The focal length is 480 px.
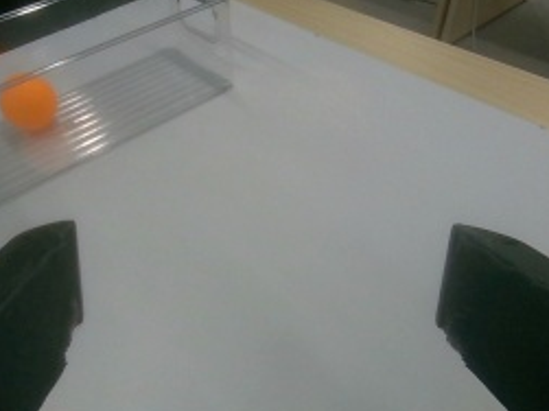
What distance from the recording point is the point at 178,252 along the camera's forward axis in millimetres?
260

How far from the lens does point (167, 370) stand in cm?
21.2

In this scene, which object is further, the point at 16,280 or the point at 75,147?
the point at 75,147

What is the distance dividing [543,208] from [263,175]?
160 mm

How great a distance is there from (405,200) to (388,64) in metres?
0.159

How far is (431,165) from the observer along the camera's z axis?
1.030 feet

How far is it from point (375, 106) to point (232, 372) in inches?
8.97

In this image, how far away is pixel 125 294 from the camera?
24.1cm

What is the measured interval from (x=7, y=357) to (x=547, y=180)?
1.034 feet

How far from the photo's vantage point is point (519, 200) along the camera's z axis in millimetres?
292

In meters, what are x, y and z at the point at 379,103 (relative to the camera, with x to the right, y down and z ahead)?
(0.076, -0.075, 0.363)

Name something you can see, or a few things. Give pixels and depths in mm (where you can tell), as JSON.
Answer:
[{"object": "ball", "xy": [25, 101], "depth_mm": 264}, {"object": "tray", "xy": [191, 5]}]

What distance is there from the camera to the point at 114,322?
0.228m

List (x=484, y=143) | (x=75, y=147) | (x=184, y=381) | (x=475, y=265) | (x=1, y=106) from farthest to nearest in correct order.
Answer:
(x=484, y=143) → (x=75, y=147) → (x=1, y=106) → (x=184, y=381) → (x=475, y=265)

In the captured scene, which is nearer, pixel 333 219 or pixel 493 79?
pixel 333 219

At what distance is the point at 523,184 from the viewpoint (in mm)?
301

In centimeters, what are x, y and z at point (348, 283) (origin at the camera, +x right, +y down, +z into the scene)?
(3.7, 4.0, 24.9)

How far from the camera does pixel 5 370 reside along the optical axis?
0.204 feet
